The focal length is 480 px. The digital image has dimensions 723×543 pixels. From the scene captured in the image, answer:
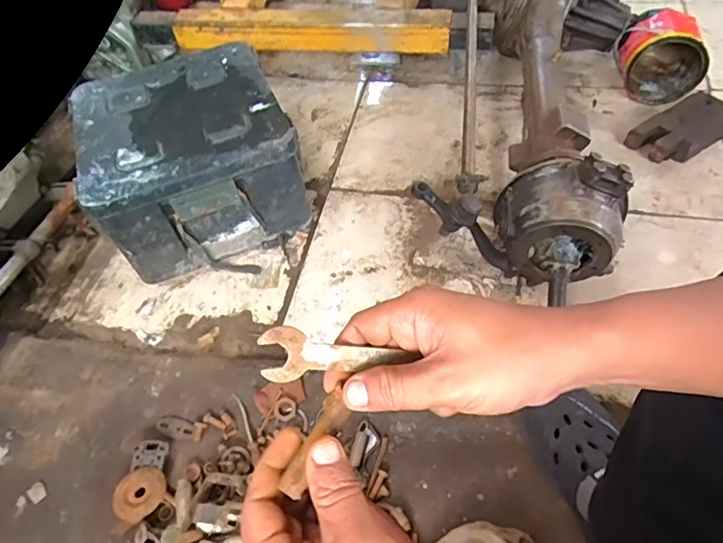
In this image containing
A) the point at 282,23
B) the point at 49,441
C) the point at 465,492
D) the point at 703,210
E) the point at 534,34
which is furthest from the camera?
the point at 282,23

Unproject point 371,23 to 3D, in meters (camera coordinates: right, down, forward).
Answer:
(0.022, -0.539, 1.055)

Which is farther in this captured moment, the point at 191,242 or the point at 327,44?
the point at 327,44

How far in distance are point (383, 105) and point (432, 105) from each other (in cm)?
11.7

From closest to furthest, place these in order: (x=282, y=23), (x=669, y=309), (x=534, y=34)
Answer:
(x=669, y=309)
(x=534, y=34)
(x=282, y=23)

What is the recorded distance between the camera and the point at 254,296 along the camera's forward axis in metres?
0.893

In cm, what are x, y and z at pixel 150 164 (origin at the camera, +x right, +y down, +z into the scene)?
(-34.2, -17.3, 78.6)

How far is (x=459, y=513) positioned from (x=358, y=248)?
481 millimetres

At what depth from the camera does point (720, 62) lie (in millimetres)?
1054

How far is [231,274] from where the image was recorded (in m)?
0.922

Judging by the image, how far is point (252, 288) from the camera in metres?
0.904

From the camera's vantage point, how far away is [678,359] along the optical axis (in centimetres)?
24.2

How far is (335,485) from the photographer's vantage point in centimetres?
23.8

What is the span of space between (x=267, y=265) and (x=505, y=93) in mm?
696

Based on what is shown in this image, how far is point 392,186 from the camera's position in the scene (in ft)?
3.343

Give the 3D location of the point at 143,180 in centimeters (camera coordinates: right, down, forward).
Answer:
(-34.4, -14.3, 76.3)

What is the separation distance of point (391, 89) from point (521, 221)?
0.650 meters

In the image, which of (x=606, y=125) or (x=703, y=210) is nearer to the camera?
(x=703, y=210)

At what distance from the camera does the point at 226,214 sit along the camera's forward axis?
88.7 centimetres

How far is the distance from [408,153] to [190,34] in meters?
0.585

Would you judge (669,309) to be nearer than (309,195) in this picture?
Yes

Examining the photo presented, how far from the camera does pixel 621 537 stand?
511mm

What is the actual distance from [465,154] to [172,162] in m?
0.477
